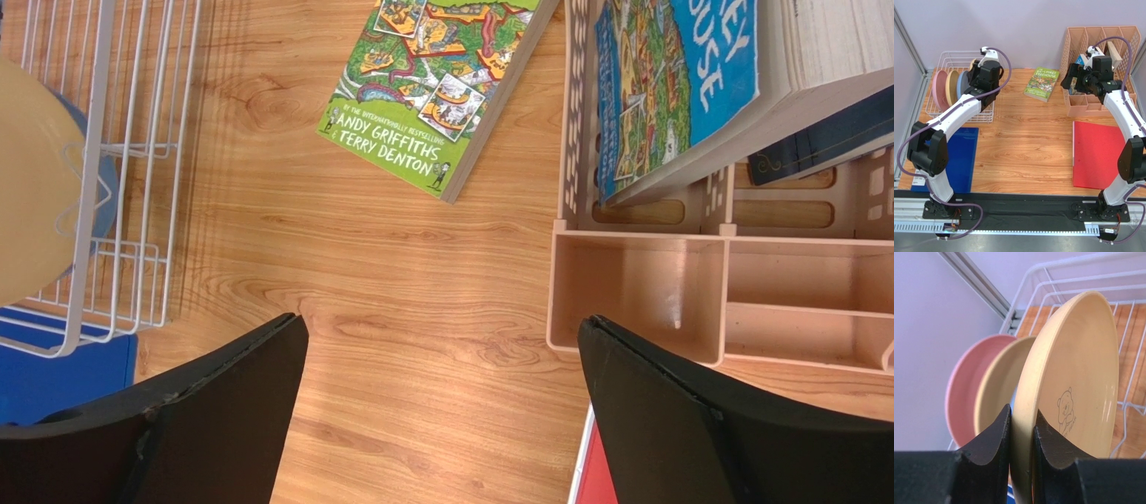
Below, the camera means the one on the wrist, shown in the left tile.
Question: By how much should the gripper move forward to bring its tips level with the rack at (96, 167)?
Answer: ~8.4 in

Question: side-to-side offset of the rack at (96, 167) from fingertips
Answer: left 10.7 in

